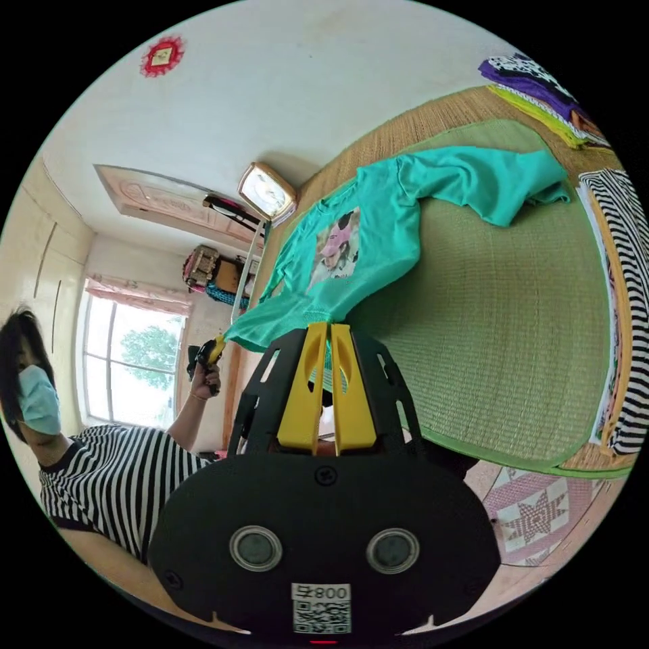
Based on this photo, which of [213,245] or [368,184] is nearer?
[368,184]

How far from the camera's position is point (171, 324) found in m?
2.553

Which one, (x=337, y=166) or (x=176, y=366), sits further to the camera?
(x=176, y=366)

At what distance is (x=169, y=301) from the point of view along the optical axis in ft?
7.822

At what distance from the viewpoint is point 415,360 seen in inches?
12.21

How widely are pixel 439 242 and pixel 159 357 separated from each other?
377.3cm

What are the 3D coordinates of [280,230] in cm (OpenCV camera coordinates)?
(-27.0, -62.0, 109.1)

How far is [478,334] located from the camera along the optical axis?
23.0 centimetres

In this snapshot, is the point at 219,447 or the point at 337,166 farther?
the point at 219,447

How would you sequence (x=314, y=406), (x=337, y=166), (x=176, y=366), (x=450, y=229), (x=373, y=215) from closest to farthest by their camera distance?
(x=314, y=406) → (x=450, y=229) → (x=373, y=215) → (x=337, y=166) → (x=176, y=366)

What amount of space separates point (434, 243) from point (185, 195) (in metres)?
1.873

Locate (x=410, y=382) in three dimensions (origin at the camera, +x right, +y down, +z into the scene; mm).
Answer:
(153, 93, 306)

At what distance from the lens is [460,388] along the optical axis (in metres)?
0.235

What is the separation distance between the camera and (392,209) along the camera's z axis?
0.414 metres

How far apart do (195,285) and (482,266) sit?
275.3cm

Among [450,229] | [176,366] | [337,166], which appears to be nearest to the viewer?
[450,229]

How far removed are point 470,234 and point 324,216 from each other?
0.566m

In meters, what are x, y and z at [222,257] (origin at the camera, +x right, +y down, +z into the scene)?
(-1.426, -1.013, 2.351)

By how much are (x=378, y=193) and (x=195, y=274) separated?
238.4 centimetres

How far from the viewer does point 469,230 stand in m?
0.259

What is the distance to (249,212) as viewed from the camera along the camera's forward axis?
128.8 cm

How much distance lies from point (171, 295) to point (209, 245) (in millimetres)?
1127

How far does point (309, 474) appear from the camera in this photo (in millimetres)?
45
